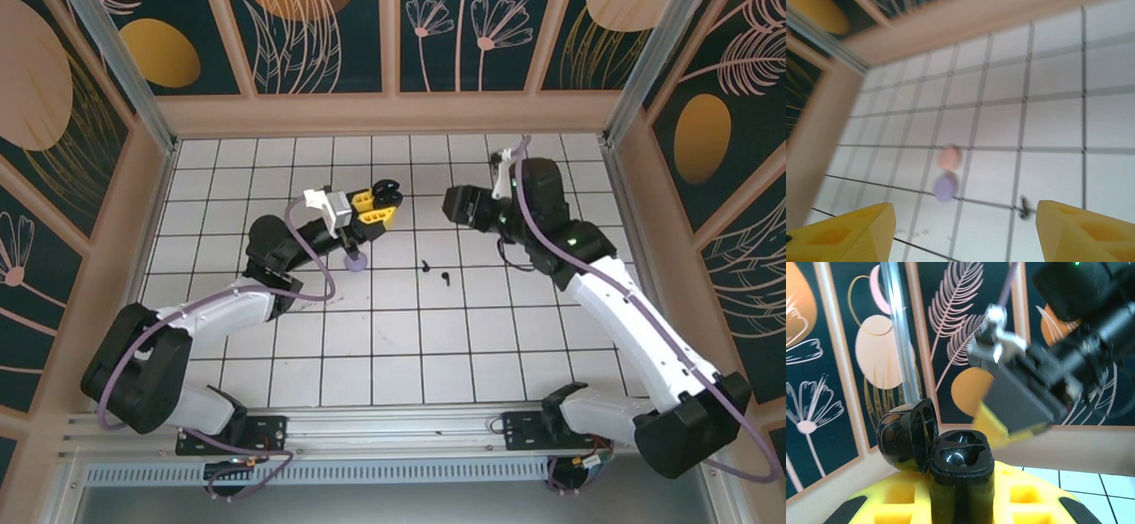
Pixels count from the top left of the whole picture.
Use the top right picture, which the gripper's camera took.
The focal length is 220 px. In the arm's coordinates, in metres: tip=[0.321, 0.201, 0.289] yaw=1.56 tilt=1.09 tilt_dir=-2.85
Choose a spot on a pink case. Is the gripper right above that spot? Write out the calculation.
Pink case: pixel (950, 156)
Where the gripper would land: (1063, 244)
Offset right in the image ≈ -0.169 m
Offset up in the image ≈ 0.164 m
Image right, in the arm's axes = (cos(yaw), sin(yaw)) = (cos(1.56), sin(1.56)) = (0.011, 1.000)
Image up, in the arm's axes = (-sin(yaw), cos(yaw)) = (-1.000, 0.011)
Move = offset right × image right + offset up × image up = -0.169 × (0.011, 1.000) + 0.164 × (-1.000, 0.011) = (-0.166, -0.167) m
Goal = tip + move = (0.321, 0.201) + (-0.166, -0.167) = (0.155, 0.034) m
Length of the move = √((-0.166)² + (-0.167)²) = 0.235 m
Lined up (within 0.02 m)? 0.235 ≥ 0.02, so no
